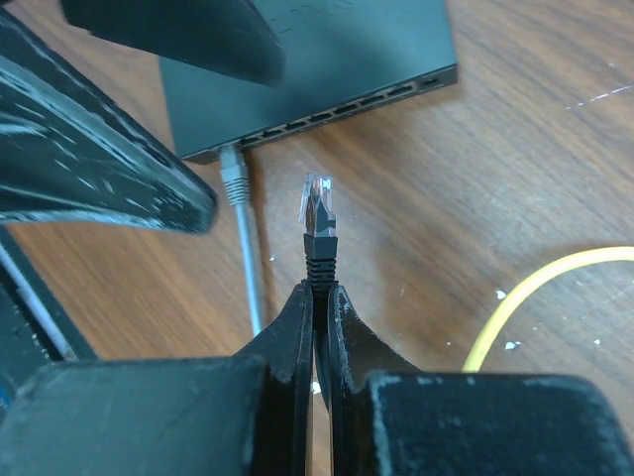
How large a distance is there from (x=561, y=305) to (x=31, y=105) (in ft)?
0.690

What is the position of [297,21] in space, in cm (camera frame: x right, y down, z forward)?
(-1.4, -11.4, 19.7)

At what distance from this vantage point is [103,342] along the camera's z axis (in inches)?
11.10

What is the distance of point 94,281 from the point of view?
11.13 inches

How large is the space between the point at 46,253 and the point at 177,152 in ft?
0.533

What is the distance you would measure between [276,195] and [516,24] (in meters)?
0.152

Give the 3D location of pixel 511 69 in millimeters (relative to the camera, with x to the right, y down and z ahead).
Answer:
(91, -85, 189)

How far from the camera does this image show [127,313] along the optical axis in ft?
0.898

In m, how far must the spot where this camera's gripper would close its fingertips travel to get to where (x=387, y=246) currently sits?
0.074

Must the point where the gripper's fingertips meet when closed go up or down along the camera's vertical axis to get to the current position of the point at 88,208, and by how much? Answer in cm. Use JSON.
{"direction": "up", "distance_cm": 2.6}

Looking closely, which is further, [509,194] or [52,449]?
[509,194]

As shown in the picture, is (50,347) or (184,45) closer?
(184,45)

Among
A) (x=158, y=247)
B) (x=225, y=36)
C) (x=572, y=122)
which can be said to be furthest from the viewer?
(x=158, y=247)

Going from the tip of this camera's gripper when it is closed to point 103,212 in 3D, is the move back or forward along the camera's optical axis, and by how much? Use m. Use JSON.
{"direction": "back", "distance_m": 0.060}

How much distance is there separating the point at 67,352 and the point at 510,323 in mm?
315

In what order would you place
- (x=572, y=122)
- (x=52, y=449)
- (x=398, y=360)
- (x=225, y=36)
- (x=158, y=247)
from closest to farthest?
(x=52, y=449)
(x=398, y=360)
(x=225, y=36)
(x=572, y=122)
(x=158, y=247)

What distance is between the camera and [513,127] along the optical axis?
189 millimetres

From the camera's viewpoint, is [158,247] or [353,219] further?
[158,247]

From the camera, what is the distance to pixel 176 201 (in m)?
0.087

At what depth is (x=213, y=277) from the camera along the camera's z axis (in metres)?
0.249

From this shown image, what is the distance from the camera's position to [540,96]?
185 millimetres

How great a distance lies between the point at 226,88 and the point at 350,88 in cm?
7.0

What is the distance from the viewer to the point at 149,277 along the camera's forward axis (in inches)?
10.48

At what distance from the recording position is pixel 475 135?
0.195 metres

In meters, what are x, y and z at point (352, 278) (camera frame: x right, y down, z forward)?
(0.015, 0.019, 0.219)

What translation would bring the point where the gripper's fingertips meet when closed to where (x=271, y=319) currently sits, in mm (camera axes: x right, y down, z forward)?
(-31, 28, 88)

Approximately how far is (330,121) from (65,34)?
0.223m
